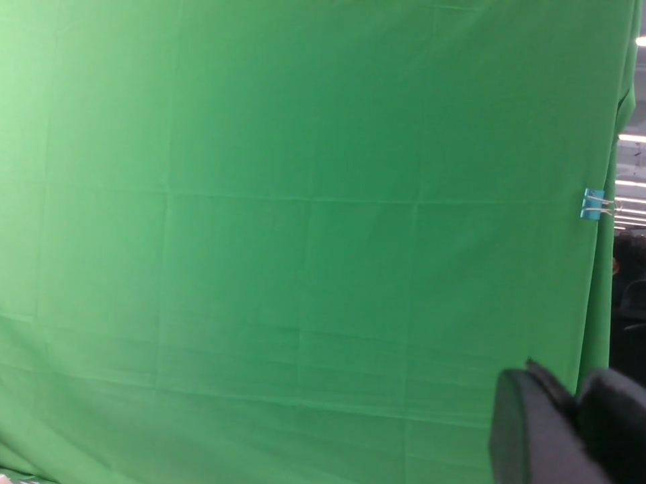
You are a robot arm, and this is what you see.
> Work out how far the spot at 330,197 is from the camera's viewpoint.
Approx. 76.5 centimetres
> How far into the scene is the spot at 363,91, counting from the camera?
Approx. 75.4 centimetres
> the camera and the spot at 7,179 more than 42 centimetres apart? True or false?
True
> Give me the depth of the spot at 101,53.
Approx. 86.2 centimetres
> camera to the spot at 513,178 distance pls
Approx. 70.1 centimetres
